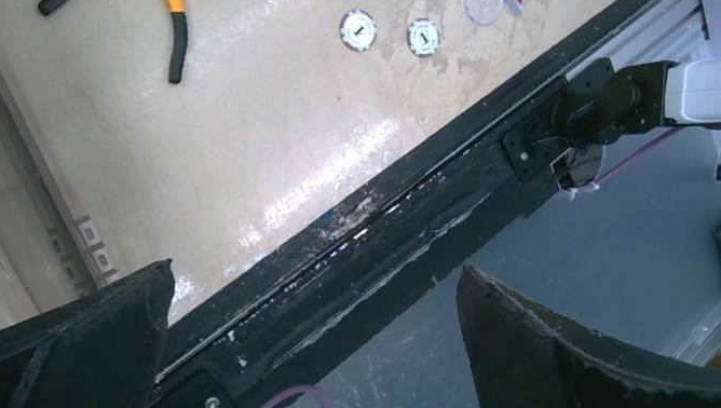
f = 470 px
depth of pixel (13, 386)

I'd say 7.1 cm.

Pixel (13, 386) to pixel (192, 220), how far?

Estimated: 37.0 cm.

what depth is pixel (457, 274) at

The depth is 56.0 cm.

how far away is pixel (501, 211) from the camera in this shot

Maybe 57.3 cm.

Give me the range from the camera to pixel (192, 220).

That's 42.6 cm.

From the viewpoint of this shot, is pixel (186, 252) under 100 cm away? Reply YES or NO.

YES.

